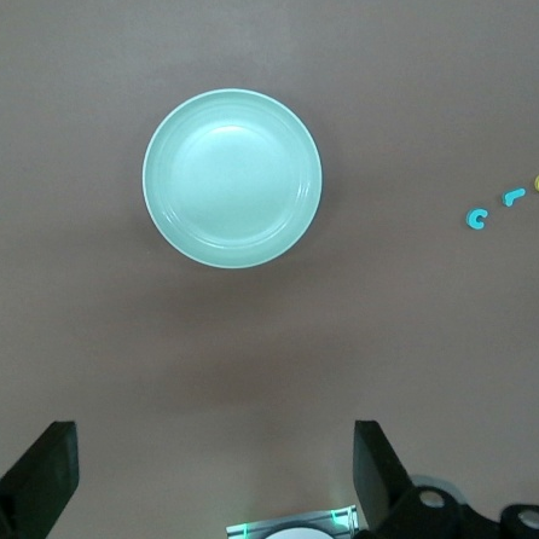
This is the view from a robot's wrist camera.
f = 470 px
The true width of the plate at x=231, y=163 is 7.7 inches.
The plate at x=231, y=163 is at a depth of 20.8 inches.
